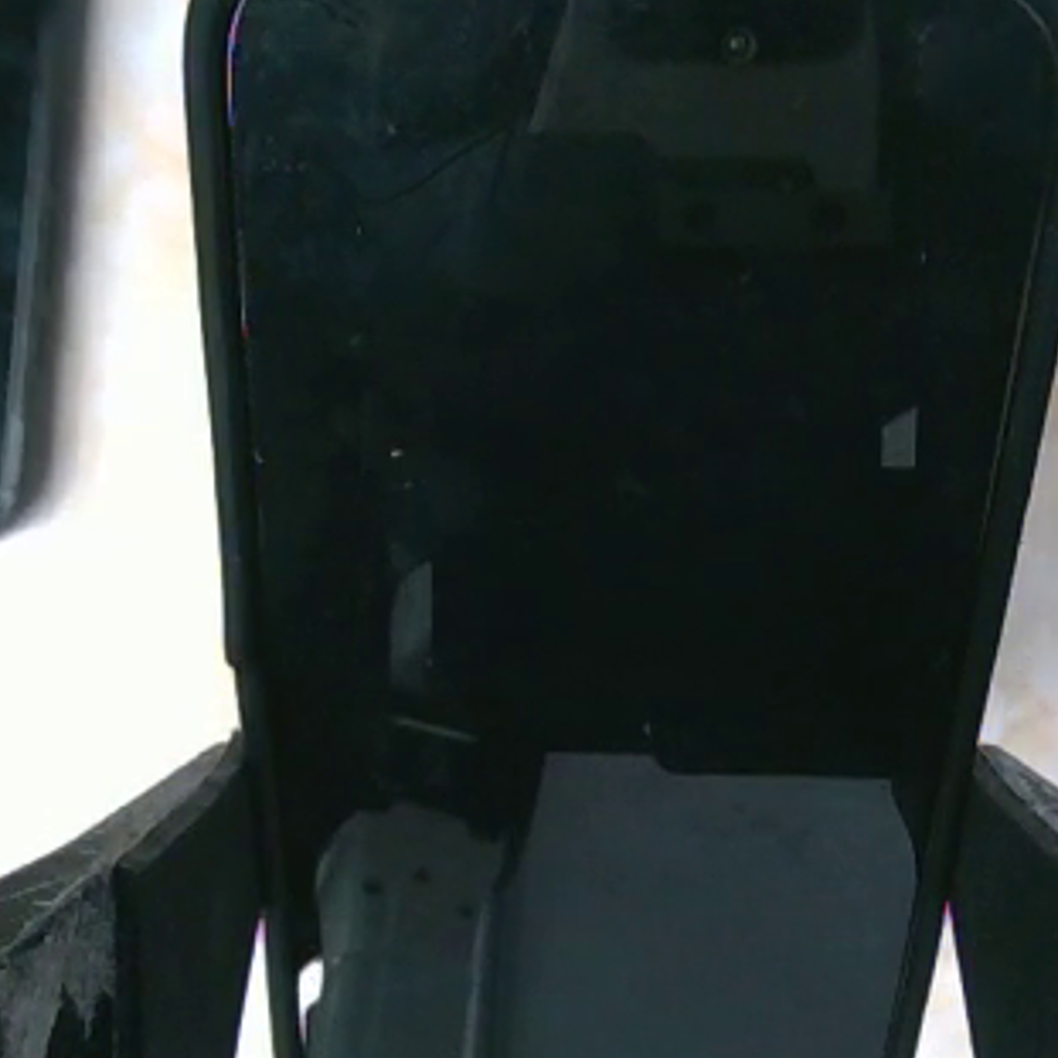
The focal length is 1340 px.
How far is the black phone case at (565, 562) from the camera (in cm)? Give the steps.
Real size ≈ 7.4 cm
Edges: (223, 543), (1007, 587)
Apparent size = √((1007 - 223)² + (587 - 543)²) = 785 px
Distance = focal length × real size / apparent size = 1340 × 7.4 / 785 = 12.6 cm
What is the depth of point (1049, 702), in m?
0.207
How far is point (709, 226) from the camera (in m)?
0.112
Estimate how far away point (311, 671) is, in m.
0.131
